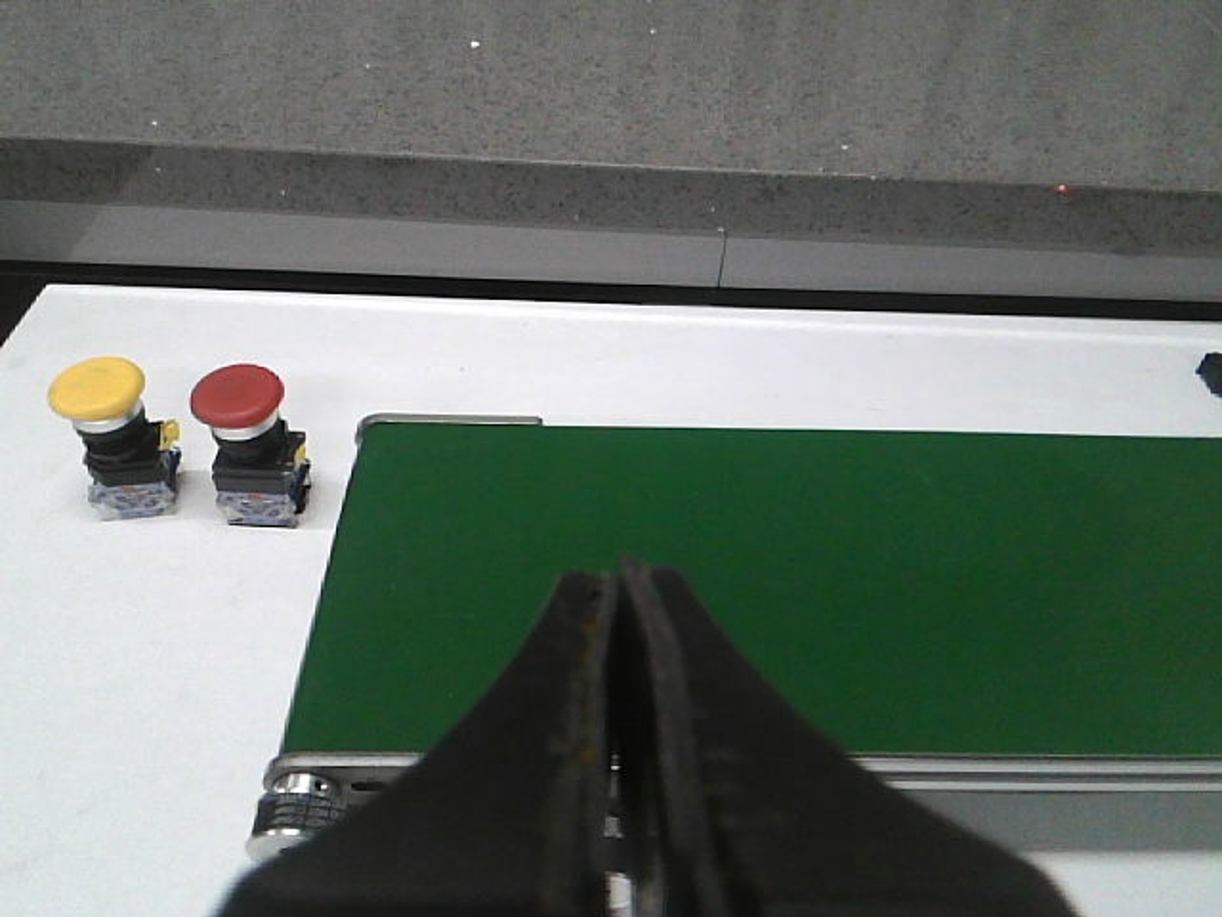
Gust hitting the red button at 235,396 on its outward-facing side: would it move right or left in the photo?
Right.
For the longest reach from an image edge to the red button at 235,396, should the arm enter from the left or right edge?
Right.
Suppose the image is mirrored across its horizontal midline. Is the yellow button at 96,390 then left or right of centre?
Left.
